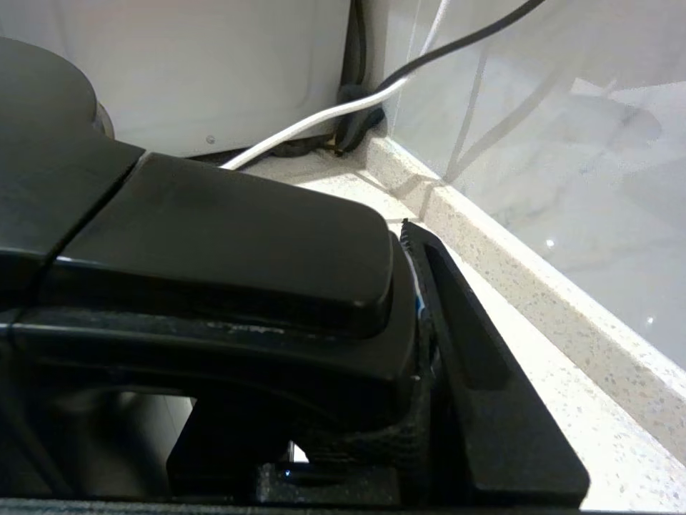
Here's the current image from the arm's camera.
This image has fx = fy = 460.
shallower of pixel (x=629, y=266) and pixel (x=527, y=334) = pixel (x=629, y=266)
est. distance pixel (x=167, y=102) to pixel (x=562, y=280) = 38cm
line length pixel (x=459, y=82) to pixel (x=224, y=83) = 22cm
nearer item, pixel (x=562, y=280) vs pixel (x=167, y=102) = pixel (x=562, y=280)
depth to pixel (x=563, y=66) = 33cm
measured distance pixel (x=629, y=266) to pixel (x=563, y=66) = 15cm
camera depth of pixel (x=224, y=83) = 45cm
